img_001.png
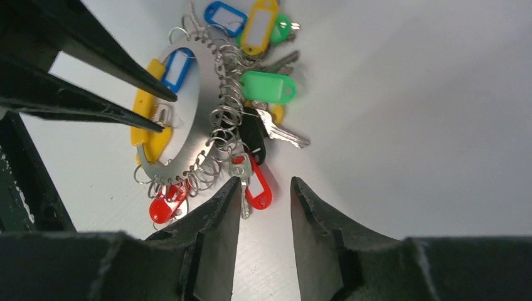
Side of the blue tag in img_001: left.
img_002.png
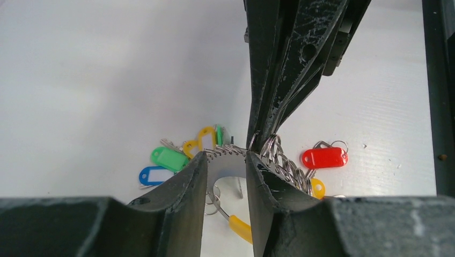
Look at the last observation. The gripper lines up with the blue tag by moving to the left.
